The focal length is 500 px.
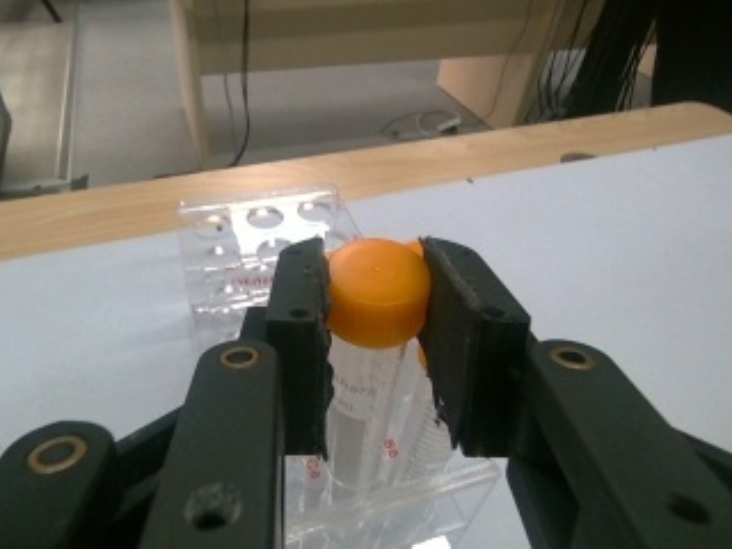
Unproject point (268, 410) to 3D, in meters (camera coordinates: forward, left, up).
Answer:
(0.060, 0.012, -0.017)

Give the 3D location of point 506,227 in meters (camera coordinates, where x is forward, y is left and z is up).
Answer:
(0.360, -0.098, 0.033)

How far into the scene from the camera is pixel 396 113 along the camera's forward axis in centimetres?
202.6

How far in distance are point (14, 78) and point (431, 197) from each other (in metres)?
2.388

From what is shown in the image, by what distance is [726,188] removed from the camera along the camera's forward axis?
43.0 centimetres

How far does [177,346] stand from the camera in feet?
0.827

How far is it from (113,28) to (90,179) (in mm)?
1583

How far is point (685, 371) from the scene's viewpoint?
0.279m

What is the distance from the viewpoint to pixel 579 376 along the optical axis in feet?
0.230

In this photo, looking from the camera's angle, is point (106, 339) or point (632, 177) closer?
point (106, 339)

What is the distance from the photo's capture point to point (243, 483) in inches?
1.93

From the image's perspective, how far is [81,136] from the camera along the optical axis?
169.3 centimetres

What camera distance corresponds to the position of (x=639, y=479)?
2.09 inches

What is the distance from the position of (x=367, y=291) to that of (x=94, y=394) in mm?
194

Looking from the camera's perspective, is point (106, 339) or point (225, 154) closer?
point (106, 339)

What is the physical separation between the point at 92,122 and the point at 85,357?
1867 mm

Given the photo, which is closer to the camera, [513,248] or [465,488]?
[465,488]
